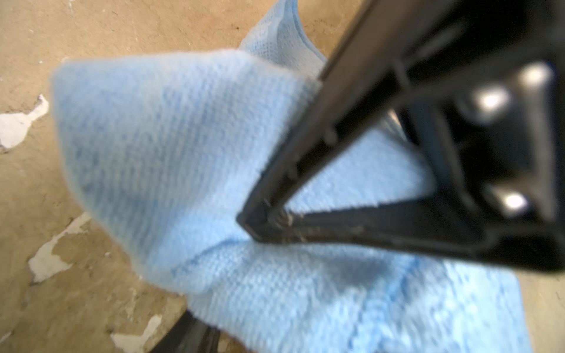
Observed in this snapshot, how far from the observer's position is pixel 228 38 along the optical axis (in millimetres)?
139

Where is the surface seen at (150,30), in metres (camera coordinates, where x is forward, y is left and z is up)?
(0.133, 0.087, 0.090)

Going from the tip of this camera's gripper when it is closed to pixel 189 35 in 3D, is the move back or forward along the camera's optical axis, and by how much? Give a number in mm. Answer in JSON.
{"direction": "forward", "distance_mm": 41}

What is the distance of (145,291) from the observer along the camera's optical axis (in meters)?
0.099

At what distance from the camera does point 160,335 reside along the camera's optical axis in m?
0.095

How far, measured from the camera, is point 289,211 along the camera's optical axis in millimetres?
63

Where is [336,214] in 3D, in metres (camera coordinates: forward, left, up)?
(0.061, -0.017, -0.012)

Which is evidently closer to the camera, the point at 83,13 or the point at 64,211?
the point at 64,211

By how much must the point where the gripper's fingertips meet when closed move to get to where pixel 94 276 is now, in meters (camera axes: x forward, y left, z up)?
(0.002, 0.092, 0.003)

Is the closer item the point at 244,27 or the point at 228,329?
the point at 228,329

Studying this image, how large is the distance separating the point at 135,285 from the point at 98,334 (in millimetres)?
23

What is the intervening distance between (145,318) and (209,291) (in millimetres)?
67

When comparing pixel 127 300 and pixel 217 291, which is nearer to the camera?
pixel 217 291

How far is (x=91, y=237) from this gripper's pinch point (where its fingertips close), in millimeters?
99

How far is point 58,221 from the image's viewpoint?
10.1cm

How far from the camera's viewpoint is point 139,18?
0.134 metres

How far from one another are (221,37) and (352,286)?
0.517ft

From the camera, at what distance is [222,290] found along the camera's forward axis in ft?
0.187

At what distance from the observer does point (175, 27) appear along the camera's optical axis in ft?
0.445

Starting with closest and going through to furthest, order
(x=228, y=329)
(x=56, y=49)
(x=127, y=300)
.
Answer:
(x=228, y=329), (x=127, y=300), (x=56, y=49)

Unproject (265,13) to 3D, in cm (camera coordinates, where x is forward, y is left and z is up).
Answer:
(14.8, 1.1, 11.3)

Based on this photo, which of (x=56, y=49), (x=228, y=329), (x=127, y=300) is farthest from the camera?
(x=56, y=49)

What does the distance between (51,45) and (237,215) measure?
0.539 feet

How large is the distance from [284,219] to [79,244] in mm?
111

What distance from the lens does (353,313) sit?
4.9 cm

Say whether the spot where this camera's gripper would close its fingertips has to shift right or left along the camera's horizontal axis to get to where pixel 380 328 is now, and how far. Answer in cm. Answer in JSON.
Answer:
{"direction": "right", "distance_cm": 2.5}
